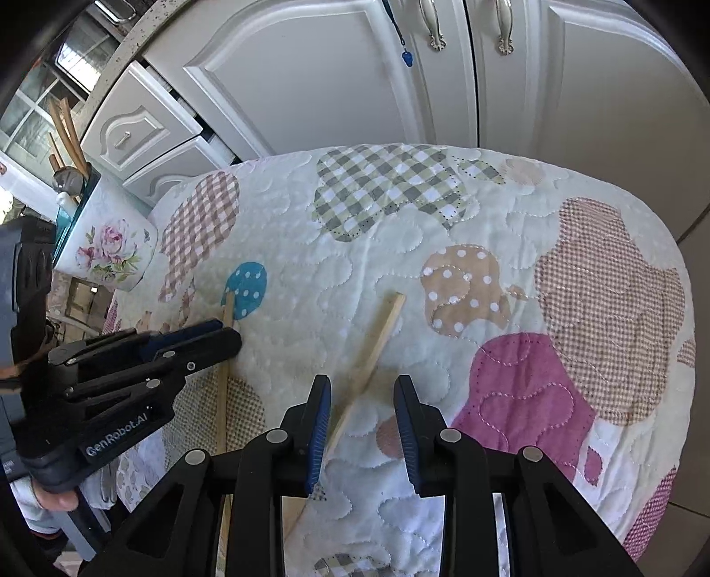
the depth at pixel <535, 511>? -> Around 4.4 cm.
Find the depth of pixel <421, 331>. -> Around 13.1 cm.
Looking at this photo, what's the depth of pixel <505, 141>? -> Around 27.6 cm.
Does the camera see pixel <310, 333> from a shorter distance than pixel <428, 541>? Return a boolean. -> False
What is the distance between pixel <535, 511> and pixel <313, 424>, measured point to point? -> Around 7.4 cm.
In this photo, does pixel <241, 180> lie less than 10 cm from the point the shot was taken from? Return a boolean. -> False
